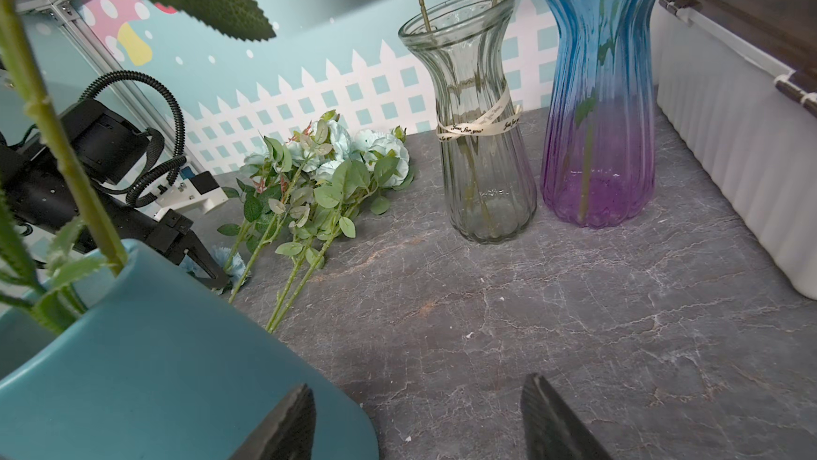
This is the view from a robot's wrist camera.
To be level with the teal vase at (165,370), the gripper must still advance 2 cm.
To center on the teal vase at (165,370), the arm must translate left.
